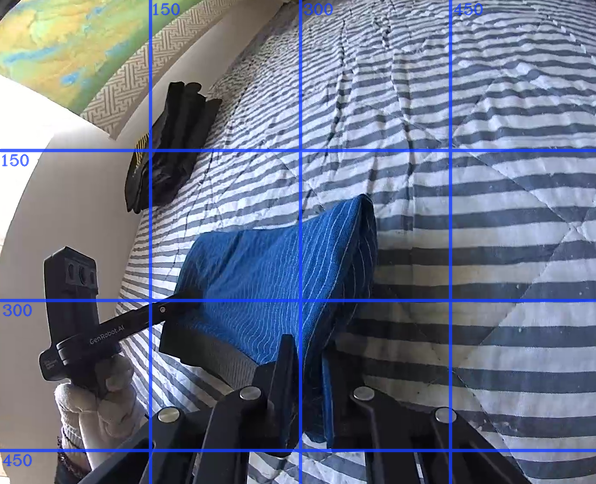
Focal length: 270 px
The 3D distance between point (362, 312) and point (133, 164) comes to 61 centimeters.
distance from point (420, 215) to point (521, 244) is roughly 6 centimeters
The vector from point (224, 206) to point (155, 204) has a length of 28 centimeters.
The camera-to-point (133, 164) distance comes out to 52 centimeters.
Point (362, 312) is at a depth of 14 centimeters.
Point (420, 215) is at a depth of 14 centimeters.
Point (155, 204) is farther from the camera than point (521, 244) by 39 centimeters.
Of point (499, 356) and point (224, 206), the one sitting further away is point (224, 206).
